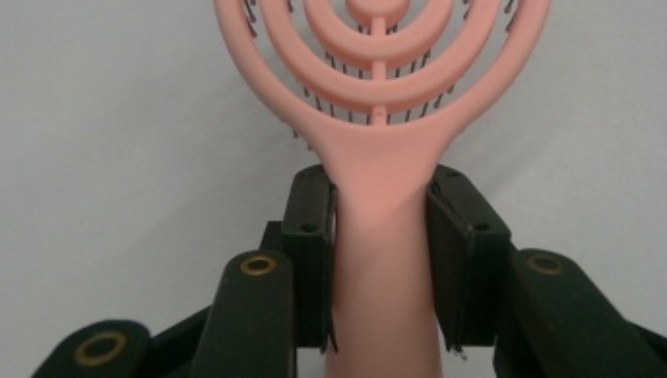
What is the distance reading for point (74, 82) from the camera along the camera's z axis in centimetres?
16.5

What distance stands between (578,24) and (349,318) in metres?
0.18

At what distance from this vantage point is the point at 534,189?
156 mm

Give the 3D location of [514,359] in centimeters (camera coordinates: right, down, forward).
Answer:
(2.6, 2.5, 6.1)

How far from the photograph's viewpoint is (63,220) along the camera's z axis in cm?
14.4

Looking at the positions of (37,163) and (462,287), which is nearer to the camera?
(462,287)

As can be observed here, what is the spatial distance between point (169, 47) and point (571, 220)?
0.17 m

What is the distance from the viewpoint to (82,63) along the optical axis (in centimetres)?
16.9

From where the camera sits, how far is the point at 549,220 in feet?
0.50

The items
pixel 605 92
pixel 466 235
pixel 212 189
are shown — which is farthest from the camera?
pixel 605 92

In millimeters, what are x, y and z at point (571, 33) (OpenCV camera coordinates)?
(106, -69, 184)

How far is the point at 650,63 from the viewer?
7.08 inches

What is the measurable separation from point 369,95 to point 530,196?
0.10 metres

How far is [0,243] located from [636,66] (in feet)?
0.84

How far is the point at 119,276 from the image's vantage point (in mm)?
138

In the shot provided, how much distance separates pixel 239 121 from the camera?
16.2 cm

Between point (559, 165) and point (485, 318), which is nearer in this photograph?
point (485, 318)

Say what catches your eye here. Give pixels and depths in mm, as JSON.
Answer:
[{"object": "handle", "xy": [379, 262], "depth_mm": 77}]
